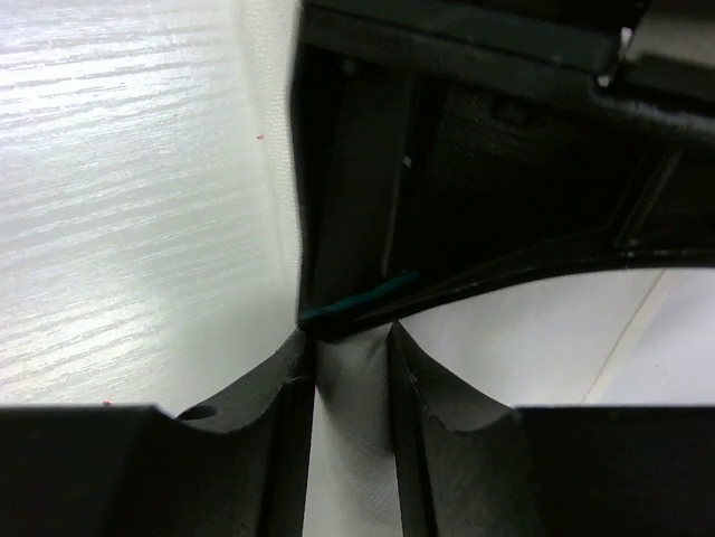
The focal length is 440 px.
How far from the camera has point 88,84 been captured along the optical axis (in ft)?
0.403

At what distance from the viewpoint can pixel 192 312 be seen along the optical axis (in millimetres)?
140

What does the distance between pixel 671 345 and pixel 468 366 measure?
0.116 meters

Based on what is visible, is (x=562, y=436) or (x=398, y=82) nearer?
(x=562, y=436)

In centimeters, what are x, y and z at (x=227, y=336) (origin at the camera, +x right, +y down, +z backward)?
(-4.2, 2.2, -14.4)

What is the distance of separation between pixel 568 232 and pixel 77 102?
0.431 ft

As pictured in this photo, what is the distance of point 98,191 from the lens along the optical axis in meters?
0.127

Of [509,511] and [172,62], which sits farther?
[172,62]

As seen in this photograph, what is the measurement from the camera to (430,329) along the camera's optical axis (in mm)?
166

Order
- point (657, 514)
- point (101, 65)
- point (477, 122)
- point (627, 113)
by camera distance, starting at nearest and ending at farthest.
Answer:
point (657, 514)
point (627, 113)
point (477, 122)
point (101, 65)

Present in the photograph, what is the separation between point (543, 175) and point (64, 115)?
4.99 inches

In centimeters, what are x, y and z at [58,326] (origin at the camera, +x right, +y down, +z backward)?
(-8.8, 1.7, -12.8)

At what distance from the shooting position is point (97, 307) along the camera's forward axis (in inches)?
5.14

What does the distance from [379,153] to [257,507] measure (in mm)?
66

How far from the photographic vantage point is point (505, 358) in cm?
18.1

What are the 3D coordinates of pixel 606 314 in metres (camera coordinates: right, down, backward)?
(0.113, 0.020, -0.196)

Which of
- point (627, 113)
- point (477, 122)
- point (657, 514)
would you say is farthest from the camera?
point (477, 122)

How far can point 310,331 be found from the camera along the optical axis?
0.402ft

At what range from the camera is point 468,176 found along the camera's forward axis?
82 millimetres

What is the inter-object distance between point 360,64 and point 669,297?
0.668ft

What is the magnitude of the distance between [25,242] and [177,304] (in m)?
0.045

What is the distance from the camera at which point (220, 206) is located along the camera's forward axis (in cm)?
13.8
